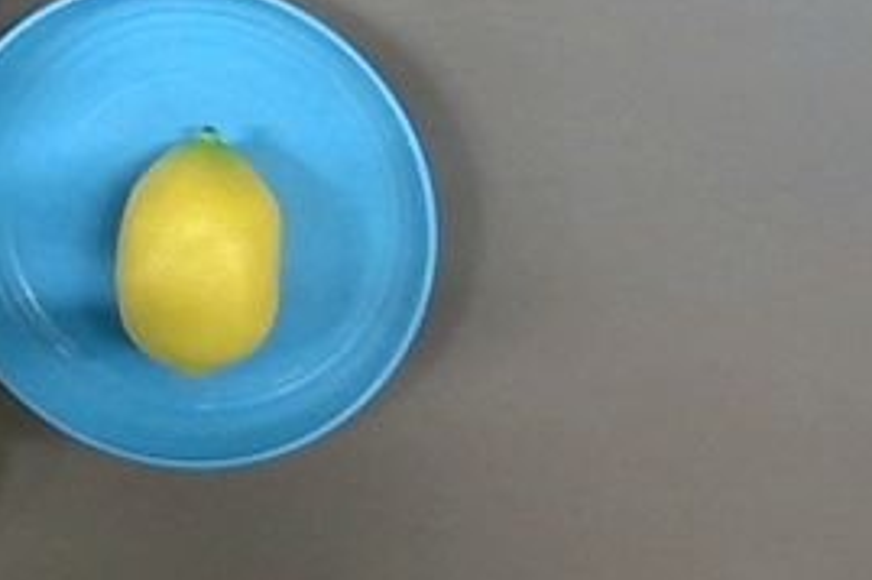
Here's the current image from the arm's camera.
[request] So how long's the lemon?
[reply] ~9 centimeters
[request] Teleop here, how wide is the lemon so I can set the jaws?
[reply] ~6 centimeters
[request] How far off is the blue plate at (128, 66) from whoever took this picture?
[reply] ~49 centimeters
